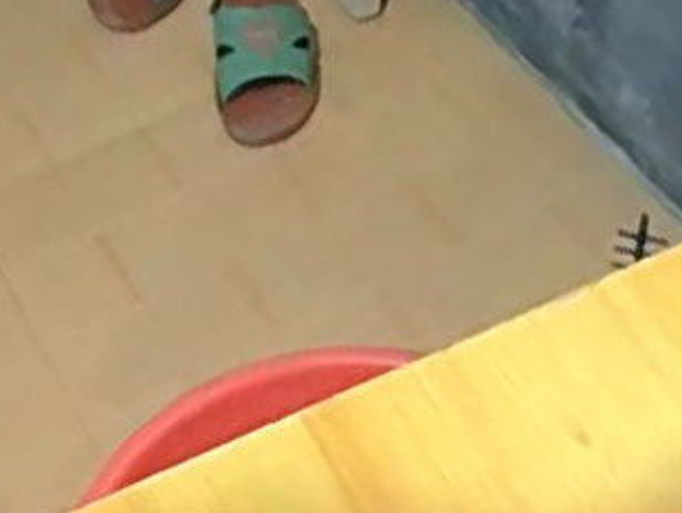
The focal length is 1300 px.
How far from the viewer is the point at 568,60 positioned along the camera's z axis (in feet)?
3.670

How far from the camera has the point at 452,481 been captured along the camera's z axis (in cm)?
36.1

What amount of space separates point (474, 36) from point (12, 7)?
437mm

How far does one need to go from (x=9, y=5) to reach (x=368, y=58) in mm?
352

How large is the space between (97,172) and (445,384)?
0.779 meters

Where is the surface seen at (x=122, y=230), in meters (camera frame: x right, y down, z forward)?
(-0.182, -0.022, 1.073)

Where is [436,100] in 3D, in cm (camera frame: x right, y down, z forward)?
(8.1, -13.3, 110.7)

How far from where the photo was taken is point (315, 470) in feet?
1.181

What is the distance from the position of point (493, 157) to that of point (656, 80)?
0.476 ft

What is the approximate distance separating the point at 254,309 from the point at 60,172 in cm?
22.8

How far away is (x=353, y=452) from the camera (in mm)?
364

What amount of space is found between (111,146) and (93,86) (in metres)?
0.071

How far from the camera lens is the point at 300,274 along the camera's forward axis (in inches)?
40.97

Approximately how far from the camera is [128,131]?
1.138 metres

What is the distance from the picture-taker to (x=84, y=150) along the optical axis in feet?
3.709

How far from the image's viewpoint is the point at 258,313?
103.1cm

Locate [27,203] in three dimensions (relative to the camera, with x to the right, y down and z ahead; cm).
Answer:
(-26.7, -4.5, 109.4)

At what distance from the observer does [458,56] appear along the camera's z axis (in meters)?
1.149
